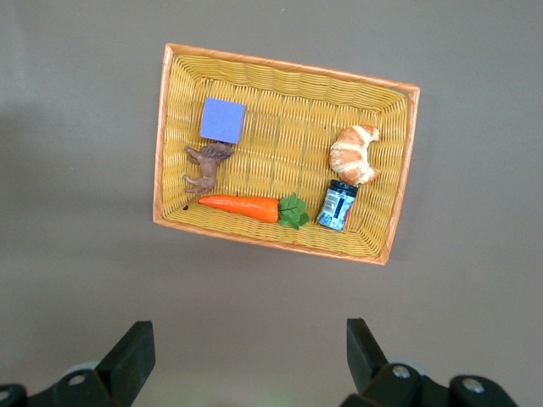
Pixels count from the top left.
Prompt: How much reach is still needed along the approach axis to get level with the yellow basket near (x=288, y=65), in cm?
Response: About 34.9 centimeters along the axis.

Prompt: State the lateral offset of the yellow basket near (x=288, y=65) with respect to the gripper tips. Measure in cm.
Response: Around 3.7 centimeters right.

